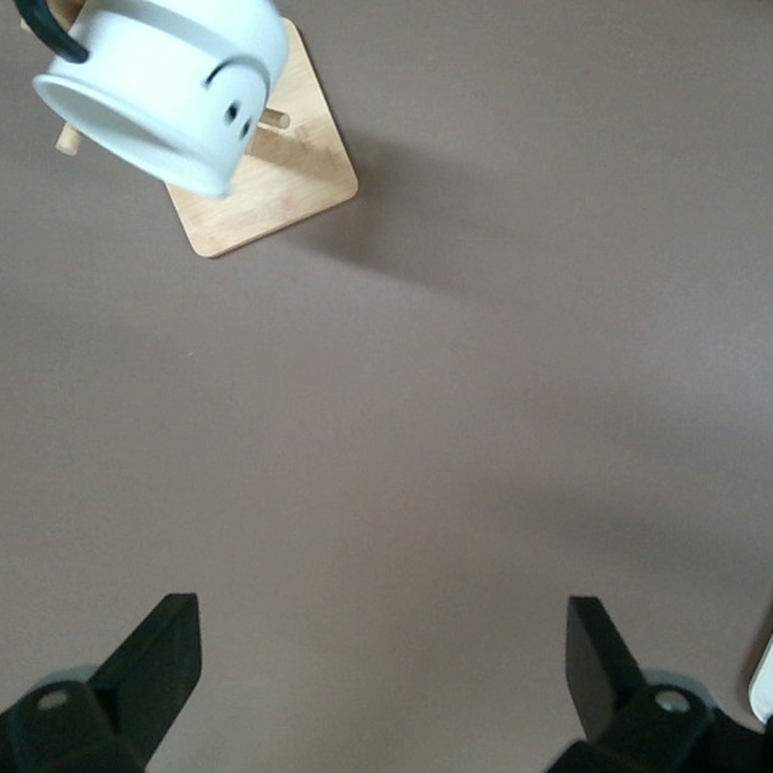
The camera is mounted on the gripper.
To land the fingertips on the black loop handle near (50, 24), translate the gripper 129mm left, 193mm up and 84mm forward.
The left-right offset of the cup near (168, 81) with respect to the end effector is 94mm left.
The approach-axis offset between the TCP and the cup near (168, 81) is 107mm.
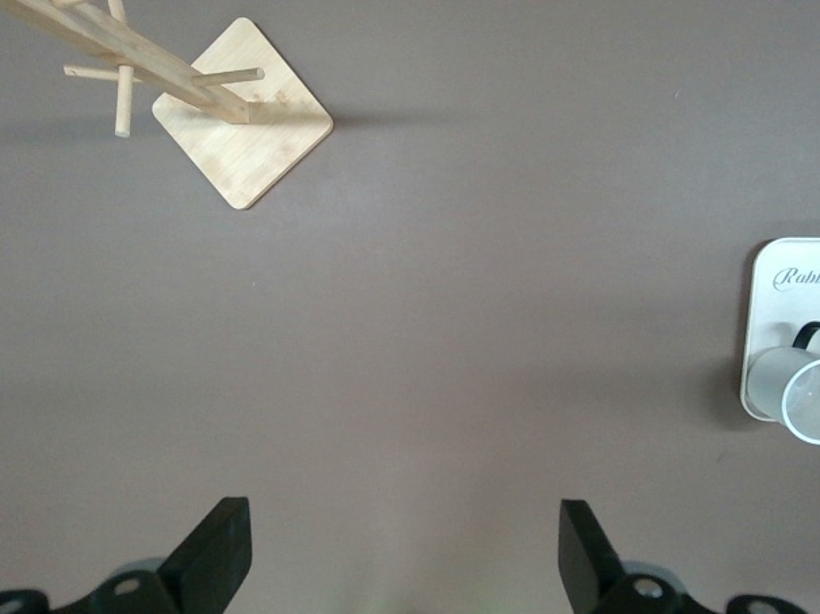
To land the fingertips on the wooden peg near (253, 73), translate the gripper 149mm left, 258mm up and 309mm forward.
